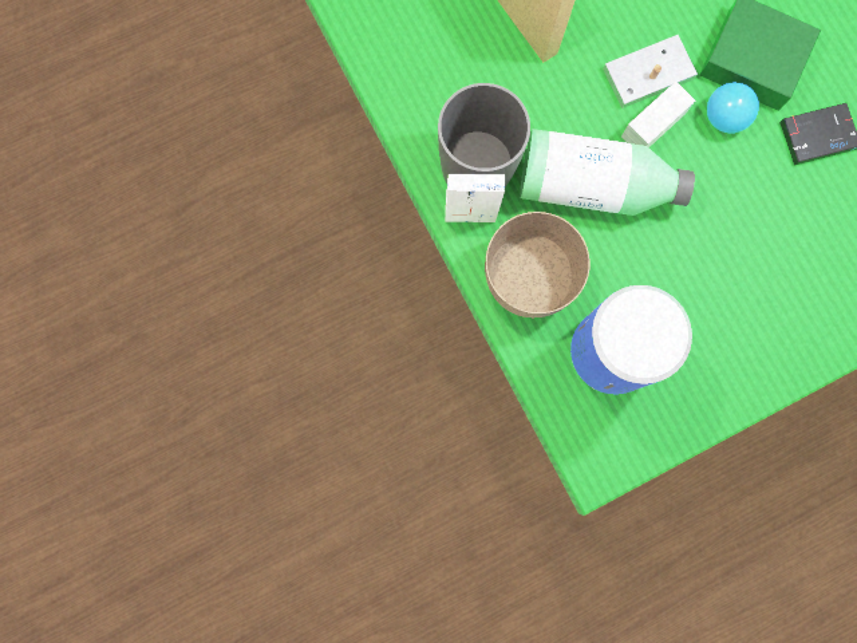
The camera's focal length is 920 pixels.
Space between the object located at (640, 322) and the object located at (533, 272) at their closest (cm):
1.7
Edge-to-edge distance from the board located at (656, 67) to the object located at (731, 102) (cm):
2.4
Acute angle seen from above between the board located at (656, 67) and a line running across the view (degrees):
23
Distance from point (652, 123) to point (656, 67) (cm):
5.3
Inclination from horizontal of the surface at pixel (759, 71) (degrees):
0
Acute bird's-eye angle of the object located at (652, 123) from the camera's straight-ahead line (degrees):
45
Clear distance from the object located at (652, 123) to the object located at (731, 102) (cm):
1.4
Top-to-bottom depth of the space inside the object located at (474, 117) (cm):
9.0
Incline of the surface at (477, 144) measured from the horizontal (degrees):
0
